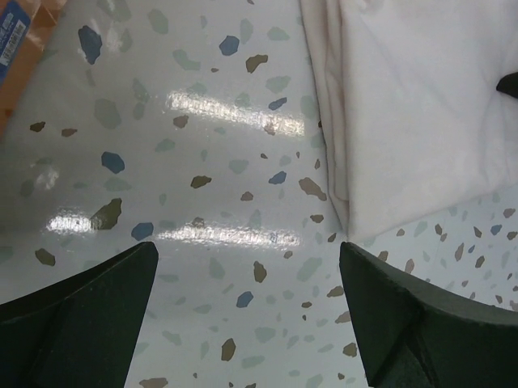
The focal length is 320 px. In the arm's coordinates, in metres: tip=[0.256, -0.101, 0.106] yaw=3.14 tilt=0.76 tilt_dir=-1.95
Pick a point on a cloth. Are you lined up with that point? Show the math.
Cloth: at (419, 128)
Going straight down, the gripper lands at: (209, 211)
Offset right in the picture ≈ 0.163 m
Offset up in the picture ≈ 0.063 m
Picture right, in the arm's axes = (cos(yaw), sin(yaw)) = (cos(3.14), sin(3.14)) = (-1.000, 0.002)
Picture up, in the arm's axes = (-sin(yaw), cos(yaw)) = (-0.002, -1.000)
Move = offset right × picture right + offset up × picture up = 0.163 × (-1.000, 0.002) + 0.063 × (-0.002, -1.000) = (-0.163, -0.063) m
Target = tip + move = (0.256, -0.101) + (-0.163, -0.063) = (0.093, -0.164) m
Length of the move = √((-0.163)² + (-0.063)²) = 0.175 m
Lined up (within 0.02 m)? 0.175 ≥ 0.02, so no
